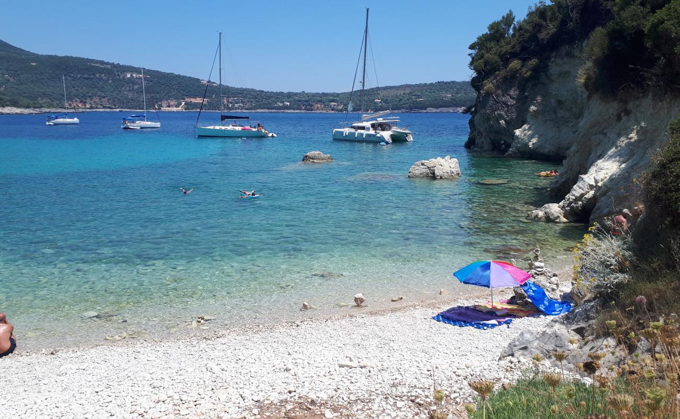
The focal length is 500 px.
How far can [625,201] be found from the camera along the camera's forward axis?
15312 mm

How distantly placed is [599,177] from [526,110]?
2632cm

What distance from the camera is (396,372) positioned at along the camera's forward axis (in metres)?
7.59

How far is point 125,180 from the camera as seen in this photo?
3142cm

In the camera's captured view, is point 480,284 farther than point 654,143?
No

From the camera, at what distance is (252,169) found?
37062 millimetres

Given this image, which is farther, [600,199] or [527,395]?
[600,199]

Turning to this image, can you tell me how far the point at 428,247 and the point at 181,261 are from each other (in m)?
7.76

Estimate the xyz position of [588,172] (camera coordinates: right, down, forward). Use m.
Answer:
(9.01, -1.34, 17.95)

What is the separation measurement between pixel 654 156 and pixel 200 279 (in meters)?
10.8

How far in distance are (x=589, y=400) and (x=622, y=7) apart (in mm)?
19211

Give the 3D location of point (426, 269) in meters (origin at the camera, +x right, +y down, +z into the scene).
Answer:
(2.46, 1.72, 14.09)

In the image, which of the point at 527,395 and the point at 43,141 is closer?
the point at 527,395

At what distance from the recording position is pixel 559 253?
1522cm

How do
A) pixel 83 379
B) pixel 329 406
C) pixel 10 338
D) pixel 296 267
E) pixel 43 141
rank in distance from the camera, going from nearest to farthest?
pixel 329 406 → pixel 83 379 → pixel 10 338 → pixel 296 267 → pixel 43 141

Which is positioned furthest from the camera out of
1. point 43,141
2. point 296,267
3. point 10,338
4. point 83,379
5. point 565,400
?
point 43,141

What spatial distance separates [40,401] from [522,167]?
33.5 metres

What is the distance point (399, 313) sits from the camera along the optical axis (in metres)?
10.9

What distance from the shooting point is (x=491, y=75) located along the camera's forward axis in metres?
46.0

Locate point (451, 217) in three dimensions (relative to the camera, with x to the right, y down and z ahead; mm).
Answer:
(4634, 315, 20562)

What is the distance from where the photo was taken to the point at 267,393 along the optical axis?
716cm

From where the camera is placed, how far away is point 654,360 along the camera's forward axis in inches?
173

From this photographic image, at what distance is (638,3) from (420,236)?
11.3 metres
